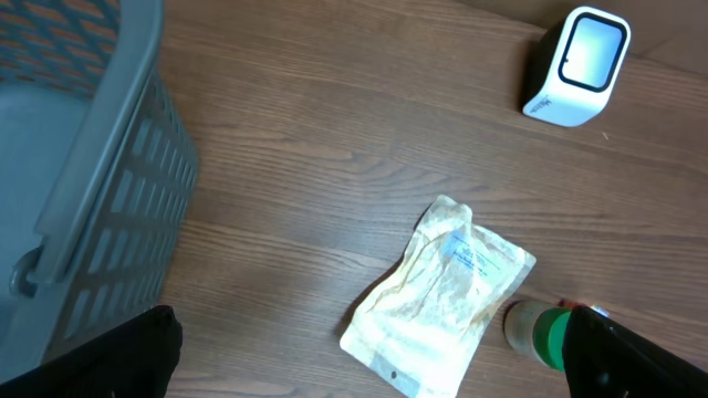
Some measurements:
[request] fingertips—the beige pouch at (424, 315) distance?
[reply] 0.344 metres.
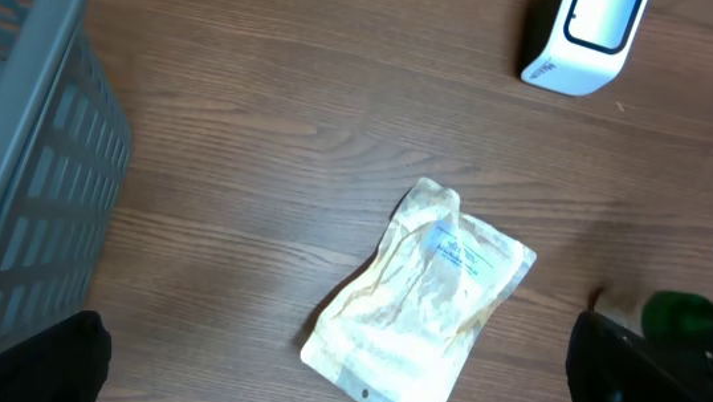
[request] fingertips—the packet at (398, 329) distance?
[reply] 0.344 metres.
